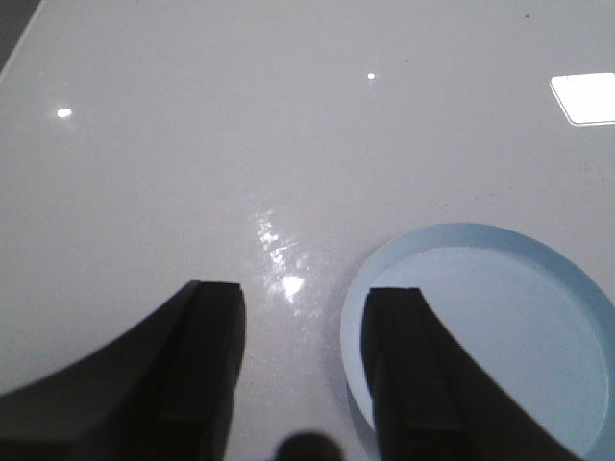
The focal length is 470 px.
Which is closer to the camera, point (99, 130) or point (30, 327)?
point (30, 327)

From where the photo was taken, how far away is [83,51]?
57.6 cm

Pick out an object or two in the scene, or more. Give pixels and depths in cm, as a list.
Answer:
- plate (490,327): 33.4 cm

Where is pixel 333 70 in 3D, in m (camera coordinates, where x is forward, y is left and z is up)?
(0.522, -0.028, 0.153)

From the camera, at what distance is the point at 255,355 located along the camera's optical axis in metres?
0.332

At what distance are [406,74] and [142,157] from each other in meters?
0.288

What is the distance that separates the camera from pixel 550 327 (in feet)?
1.086

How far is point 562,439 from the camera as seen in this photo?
0.288 m

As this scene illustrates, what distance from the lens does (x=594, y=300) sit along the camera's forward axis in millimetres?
336

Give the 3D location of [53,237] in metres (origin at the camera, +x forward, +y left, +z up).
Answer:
(0.406, 0.218, -0.024)

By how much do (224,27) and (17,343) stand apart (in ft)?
1.370

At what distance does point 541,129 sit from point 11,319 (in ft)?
1.577

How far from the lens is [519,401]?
303mm

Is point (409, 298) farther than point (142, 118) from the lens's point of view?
No

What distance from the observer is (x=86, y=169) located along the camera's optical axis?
1.490 ft

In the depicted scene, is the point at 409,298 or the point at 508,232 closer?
the point at 409,298

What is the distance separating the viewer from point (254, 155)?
45.1 centimetres

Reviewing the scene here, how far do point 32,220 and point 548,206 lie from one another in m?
0.443
